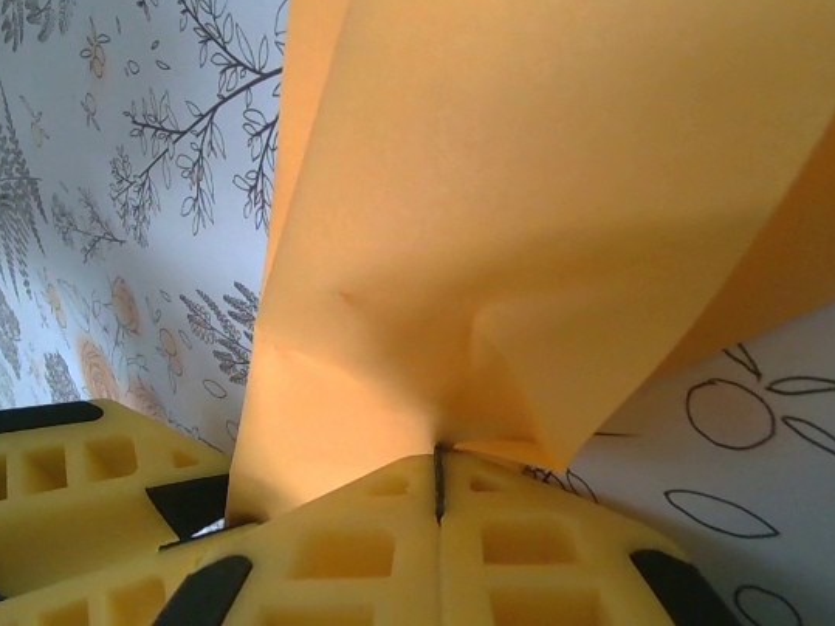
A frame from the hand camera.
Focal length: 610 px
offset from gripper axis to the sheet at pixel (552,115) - 11 millimetres to the right / 59 millimetres up
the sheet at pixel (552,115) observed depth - 60 millimetres
